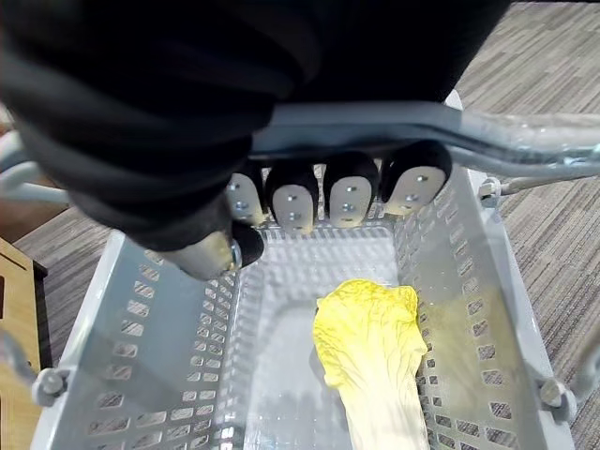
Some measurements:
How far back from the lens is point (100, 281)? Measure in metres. 0.177m
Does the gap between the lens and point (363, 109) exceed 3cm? yes
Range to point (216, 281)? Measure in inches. 12.3in
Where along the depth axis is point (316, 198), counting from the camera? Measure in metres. 0.089m
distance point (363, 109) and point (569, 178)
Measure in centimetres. 6.5cm
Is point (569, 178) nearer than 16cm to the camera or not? yes
